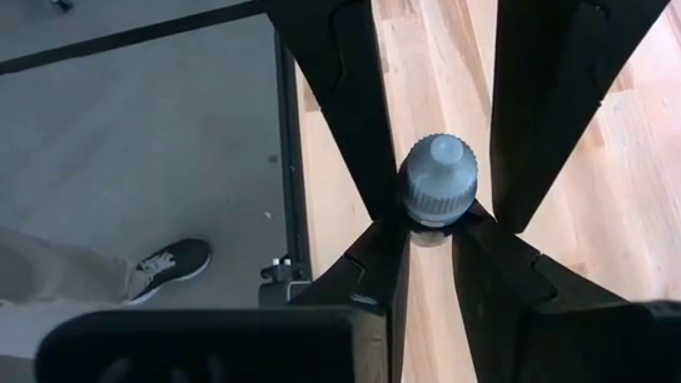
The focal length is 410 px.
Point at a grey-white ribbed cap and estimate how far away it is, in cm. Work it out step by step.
Location: (437, 180)
Edges: (401, 180), (477, 180)
Apparent size = 477 - 401 = 76 px
True size ~ 1.6 cm
Depth = focal length * true size / apparent size = 410 * 1.6 / 76 = 8.6 cm
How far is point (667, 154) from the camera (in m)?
0.347
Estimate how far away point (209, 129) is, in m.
1.442
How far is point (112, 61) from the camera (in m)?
1.616
